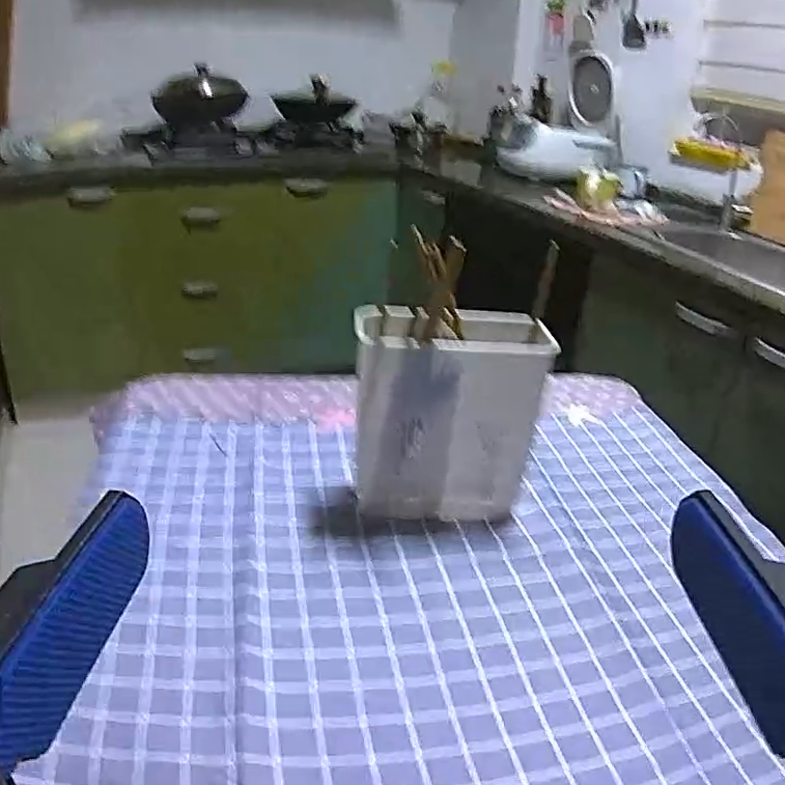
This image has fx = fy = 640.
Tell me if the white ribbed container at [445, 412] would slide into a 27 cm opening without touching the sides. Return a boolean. true
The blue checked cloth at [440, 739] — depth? roughly 30.9 cm
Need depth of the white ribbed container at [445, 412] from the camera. roughly 46.4 cm
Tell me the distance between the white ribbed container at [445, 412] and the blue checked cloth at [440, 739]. roughly 23.3 cm
